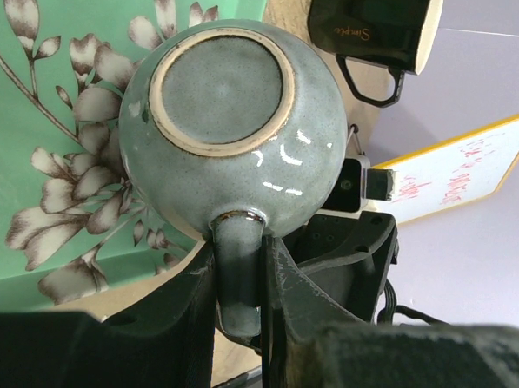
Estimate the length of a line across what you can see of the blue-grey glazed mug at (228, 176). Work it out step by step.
True size ~ 7.1 cm
Edge pixels: (163, 216), (344, 107)
Apparent size = sqrt((344 - 163)**2 + (216 - 107)**2) = 211 px
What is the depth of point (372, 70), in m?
0.63
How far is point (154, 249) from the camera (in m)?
0.26
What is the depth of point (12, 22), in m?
0.14
